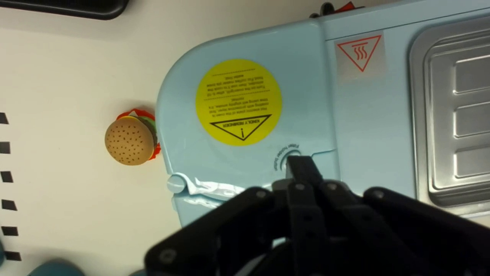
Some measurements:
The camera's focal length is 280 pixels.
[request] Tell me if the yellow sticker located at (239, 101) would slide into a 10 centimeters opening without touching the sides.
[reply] yes
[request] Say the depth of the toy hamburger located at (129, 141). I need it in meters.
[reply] 0.372 meters
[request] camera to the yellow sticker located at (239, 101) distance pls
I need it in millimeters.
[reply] 210 millimeters
